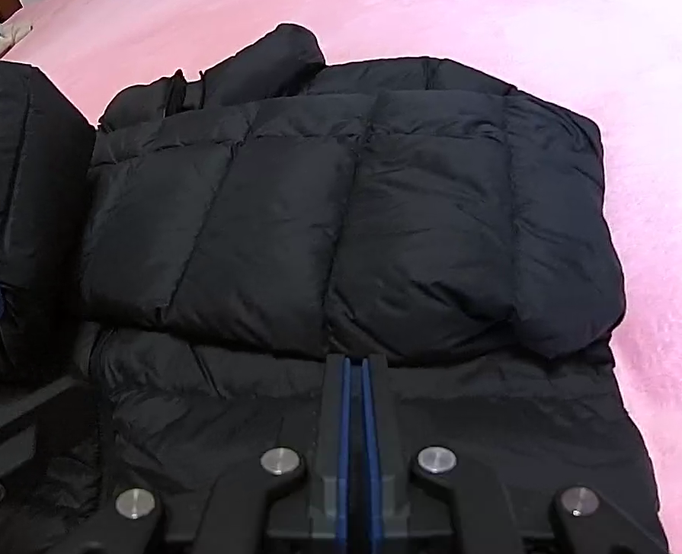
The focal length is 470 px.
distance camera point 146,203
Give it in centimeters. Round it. Roughly 25 centimeters from the viewpoint.
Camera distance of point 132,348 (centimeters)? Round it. Roughly 21 centimeters from the viewpoint.
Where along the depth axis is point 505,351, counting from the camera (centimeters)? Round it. Approximately 17 centimeters.
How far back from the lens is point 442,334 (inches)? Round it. About 7 inches from the camera.
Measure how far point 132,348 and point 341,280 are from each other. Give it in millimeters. ~107 millimeters
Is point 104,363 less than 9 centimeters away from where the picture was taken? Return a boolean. False
